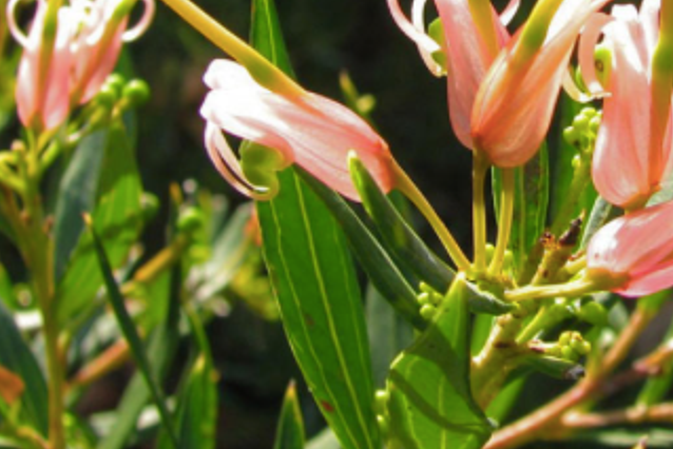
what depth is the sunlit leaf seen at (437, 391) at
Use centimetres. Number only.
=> 12.2
